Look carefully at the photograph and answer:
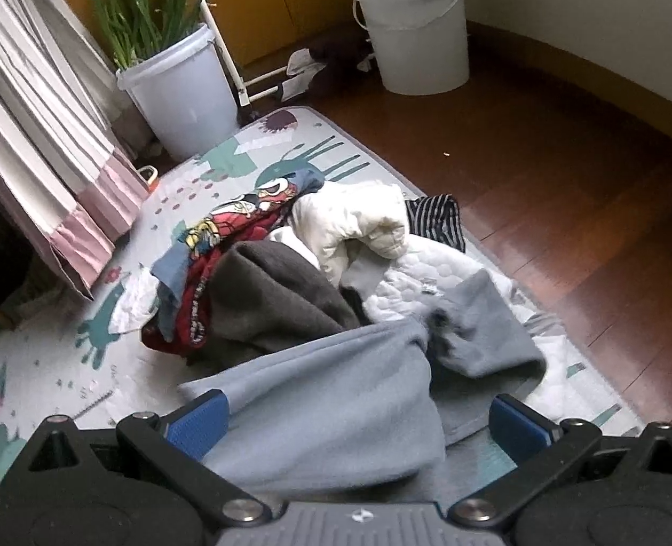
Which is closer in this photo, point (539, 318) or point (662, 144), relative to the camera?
point (539, 318)

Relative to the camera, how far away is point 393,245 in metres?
0.565

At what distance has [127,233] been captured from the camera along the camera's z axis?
1020 millimetres

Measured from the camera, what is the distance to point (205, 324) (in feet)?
1.755

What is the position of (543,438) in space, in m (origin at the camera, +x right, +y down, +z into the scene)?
(0.052, 0.041, 0.083)

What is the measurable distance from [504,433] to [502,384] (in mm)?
367

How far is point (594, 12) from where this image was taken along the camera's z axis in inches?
28.66

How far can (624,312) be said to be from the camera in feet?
1.664

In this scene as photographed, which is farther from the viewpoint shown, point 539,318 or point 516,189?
point 516,189

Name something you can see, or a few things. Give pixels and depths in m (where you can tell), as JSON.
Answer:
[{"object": "wooden floor", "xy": [632, 239], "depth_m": 0.582}, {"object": "cartoon play mat", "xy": [45, 368], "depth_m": 0.792}, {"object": "grey sweatpants", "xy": [344, 400]}]

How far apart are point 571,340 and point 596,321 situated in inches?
2.29

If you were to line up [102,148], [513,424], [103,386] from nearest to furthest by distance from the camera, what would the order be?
[513,424]
[103,386]
[102,148]

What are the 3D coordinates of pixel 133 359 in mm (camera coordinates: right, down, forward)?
(-415, 168, 721)

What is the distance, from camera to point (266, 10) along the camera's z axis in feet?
4.076

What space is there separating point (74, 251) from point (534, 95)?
121.0 cm

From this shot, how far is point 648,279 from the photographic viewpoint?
524mm

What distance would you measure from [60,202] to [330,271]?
2.021 ft

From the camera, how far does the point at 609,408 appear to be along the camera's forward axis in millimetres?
428
